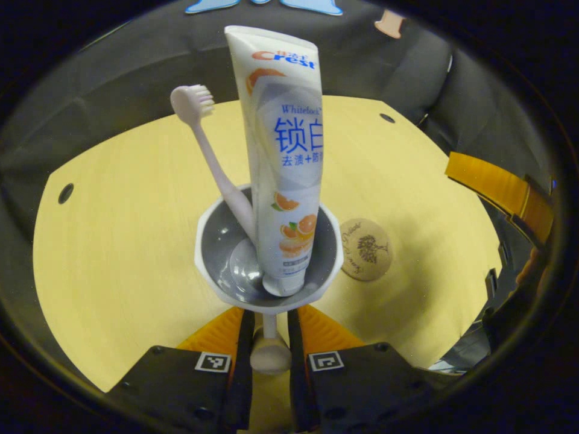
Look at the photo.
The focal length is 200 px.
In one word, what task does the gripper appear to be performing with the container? Holding
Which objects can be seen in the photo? Toothpaste tube, toothbrush, cup-like container, round coaster, gripper
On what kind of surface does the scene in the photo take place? A light wooden table
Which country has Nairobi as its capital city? Nairobi is the capital city of Kenya.
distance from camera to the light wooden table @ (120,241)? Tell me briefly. Approximately 212 mm.
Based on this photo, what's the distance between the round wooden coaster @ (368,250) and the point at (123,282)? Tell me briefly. About 372 mm, straight-line.
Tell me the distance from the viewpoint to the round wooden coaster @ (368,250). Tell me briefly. Roughly 274 mm.
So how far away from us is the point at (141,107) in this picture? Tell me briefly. I'd estimate 318 mm.
